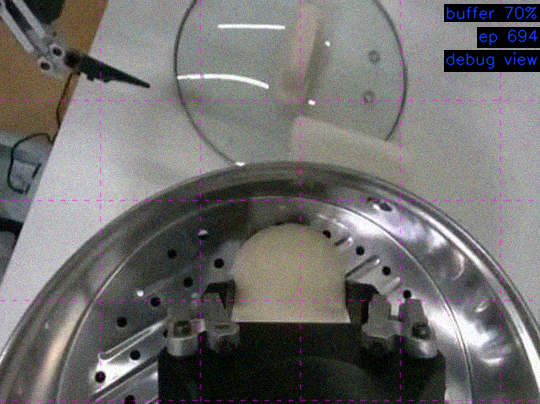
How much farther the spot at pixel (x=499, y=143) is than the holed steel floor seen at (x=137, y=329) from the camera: 202 mm.
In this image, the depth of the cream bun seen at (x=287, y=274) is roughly 220 mm.
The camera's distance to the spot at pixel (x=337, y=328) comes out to 160 mm.
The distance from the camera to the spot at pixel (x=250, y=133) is 416 mm.
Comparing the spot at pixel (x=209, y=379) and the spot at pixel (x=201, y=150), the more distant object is the spot at pixel (x=201, y=150).
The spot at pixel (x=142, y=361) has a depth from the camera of 249 mm.
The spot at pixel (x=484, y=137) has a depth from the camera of 450 mm.
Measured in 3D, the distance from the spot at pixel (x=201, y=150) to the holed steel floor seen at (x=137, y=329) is 222 mm.
